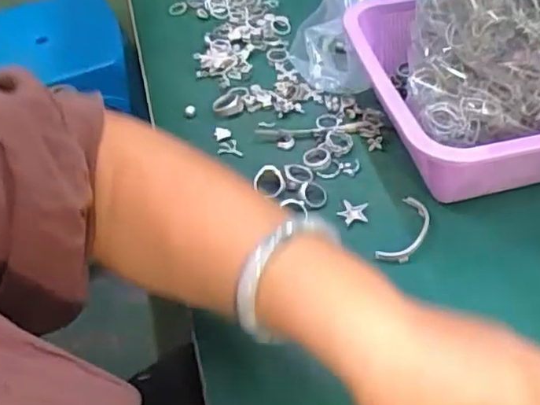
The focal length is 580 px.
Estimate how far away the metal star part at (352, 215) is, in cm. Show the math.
Opposite edges: (336, 214), (365, 215)
Actual size ≈ 2.3 cm
Apparent size = √((365 - 336)² + (215 - 214)²) = 29 px
Depth = focal length · actual size / apparent size = 580 · 2.3 / 29 = 46.0 cm
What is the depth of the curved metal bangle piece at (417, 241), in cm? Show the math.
Opposite edges: (418, 199), (386, 262)
Actual size ≈ 5.3 cm
Apparent size = √((418 - 386)² + (262 - 199)²) = 71 px
Depth = focal length · actual size / apparent size = 580 · 5.3 / 71 = 43.3 cm
